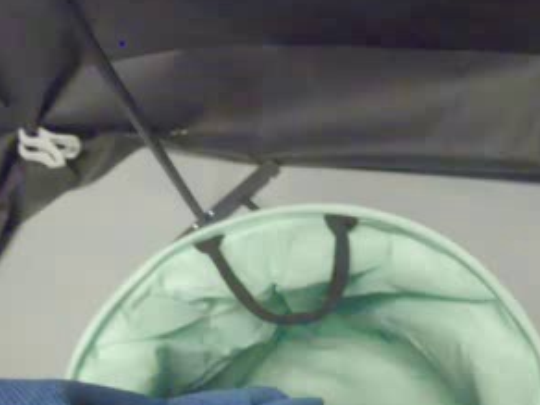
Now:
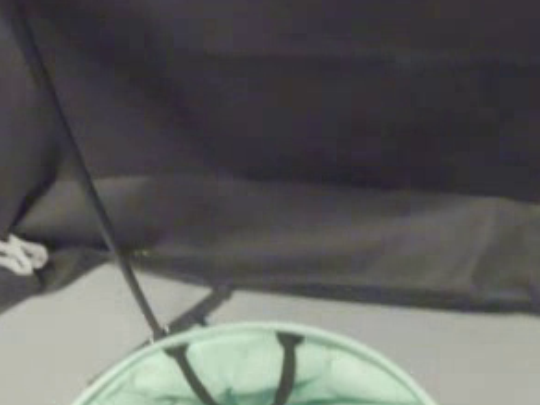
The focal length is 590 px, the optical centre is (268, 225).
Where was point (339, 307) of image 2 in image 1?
[396, 180]
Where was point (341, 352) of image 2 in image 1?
[401, 236]
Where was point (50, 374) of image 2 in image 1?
[94, 273]
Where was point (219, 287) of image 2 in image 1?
[264, 163]
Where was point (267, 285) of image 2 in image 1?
[316, 159]
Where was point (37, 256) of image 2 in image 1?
[69, 146]
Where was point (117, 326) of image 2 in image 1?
[159, 214]
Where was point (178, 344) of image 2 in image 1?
[212, 237]
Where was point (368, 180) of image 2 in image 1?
[420, 42]
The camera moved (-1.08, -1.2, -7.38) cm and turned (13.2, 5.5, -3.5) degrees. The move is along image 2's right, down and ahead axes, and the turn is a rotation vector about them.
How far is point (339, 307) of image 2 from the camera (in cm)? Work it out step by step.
Same point in image 1: (396, 180)
Lens distortion: too large to triangulate
Depth ≈ 106.0 cm
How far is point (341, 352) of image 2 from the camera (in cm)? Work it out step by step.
Same point in image 1: (401, 236)
Lens distortion: too large to triangulate
Depth ≈ 45.4 cm
